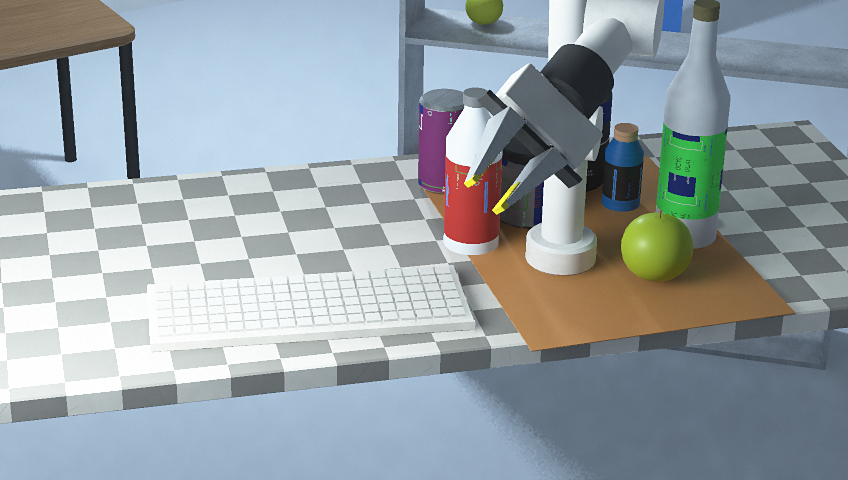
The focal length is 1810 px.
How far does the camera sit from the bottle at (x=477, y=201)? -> 2.1 metres
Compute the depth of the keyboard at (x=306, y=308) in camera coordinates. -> 2.0 metres
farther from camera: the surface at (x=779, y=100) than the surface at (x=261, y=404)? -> yes
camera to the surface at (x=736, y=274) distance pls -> 2.1 metres
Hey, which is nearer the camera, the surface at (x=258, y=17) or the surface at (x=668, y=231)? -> the surface at (x=668, y=231)
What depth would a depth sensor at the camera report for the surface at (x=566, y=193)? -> 2.1 metres
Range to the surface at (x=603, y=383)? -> 3.5 metres
